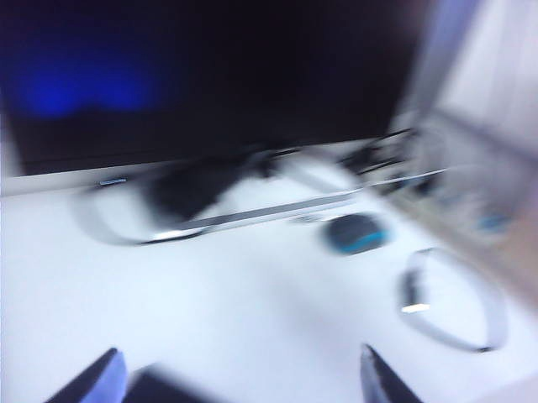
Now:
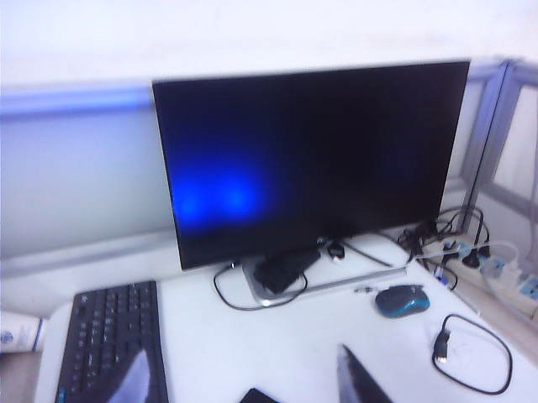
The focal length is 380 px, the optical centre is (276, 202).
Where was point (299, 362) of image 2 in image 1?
[217, 320]
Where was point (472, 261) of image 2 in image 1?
[425, 191]
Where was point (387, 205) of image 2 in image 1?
[343, 104]
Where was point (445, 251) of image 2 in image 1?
[394, 179]
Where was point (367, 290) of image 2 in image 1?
[308, 219]
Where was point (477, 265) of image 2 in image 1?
[429, 196]
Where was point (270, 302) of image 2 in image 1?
[172, 234]
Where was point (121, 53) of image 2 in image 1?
out of view
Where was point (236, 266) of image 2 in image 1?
[120, 184]
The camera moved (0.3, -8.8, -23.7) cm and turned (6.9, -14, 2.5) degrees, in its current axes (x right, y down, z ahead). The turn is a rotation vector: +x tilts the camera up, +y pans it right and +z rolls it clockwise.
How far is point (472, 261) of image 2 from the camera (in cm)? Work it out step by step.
Same point in image 1: (425, 191)
Lens distortion: small
With the camera's turn undone = (425, 191) rotated by (-6.9, 14, -2.5) degrees = (547, 229)
Shift in x = 547 - 472 = 75 px
Pixels from centre = 547 - 276 = 271 px
Depth = (focal length * move right - pixels from centre * move ahead) / shift = (380 * 0.3 - 271 * (-23.7)) / 75 = (114 - (-6422.7)) / 75 = 6536.7 / 75 = 87.2 cm
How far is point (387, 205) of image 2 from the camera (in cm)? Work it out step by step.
Same point in image 1: (343, 104)
Lens distortion: small
With the camera's turn undone = (343, 104) rotated by (-6.9, 14, -2.5) degrees = (438, 141)
Shift in y = 141 - 205 = -64 px
Pixels from centre = 141 - 202 = -61 px
Depth = (focal length * move down - pixels from centre * move ahead) / shift = (380 * (-8.8) - (-61) * (-23.7)) / (-64) = (-3344 - 1445.7) / (-64) = -4789.7 / (-64) = 74.8 cm
